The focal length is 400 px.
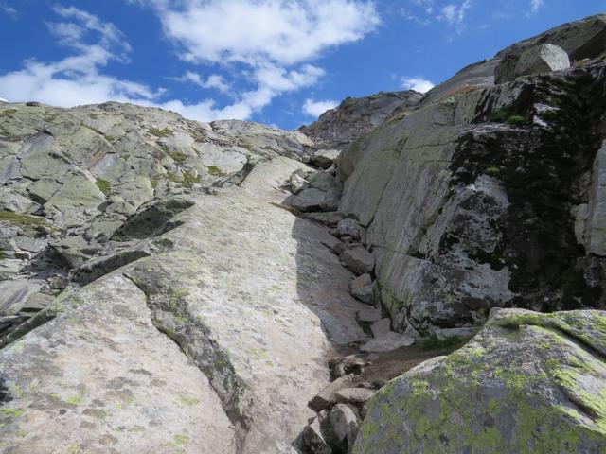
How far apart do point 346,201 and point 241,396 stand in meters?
21.8

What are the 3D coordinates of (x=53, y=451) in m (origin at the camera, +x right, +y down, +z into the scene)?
(-4.44, 4.00, 7.09)

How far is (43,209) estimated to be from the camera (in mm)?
69250

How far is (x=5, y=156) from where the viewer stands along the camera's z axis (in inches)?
3086

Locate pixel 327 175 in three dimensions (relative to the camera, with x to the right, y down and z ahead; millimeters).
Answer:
(2280, -4873, 37625)

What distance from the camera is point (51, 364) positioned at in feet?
29.7

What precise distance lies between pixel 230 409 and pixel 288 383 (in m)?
1.86

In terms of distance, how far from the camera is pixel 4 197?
68.5 m

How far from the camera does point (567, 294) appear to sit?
38.3ft

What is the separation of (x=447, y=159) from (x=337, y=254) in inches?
336

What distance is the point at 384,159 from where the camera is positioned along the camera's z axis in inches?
1005

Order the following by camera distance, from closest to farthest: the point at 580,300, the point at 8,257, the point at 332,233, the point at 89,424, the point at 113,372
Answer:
the point at 89,424
the point at 113,372
the point at 580,300
the point at 332,233
the point at 8,257

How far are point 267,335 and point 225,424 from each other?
12.3ft

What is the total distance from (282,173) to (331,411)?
1270 inches

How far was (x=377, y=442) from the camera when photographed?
6.85 meters

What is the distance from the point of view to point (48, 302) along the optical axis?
2448cm

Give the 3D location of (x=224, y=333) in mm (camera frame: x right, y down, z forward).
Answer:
(-2353, 3208, 12000)

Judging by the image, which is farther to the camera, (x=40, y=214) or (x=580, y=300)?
(x=40, y=214)

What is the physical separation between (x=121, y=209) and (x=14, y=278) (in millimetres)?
23125

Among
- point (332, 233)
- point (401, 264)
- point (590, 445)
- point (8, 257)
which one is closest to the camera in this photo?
point (590, 445)

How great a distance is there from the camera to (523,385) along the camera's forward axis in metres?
5.79

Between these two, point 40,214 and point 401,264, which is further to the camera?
point 40,214

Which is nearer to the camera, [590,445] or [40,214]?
[590,445]
